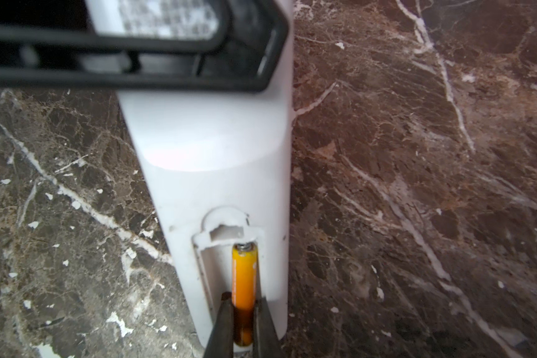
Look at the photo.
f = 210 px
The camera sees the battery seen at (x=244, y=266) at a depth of 8 cm.
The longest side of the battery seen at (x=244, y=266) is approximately 4 cm.
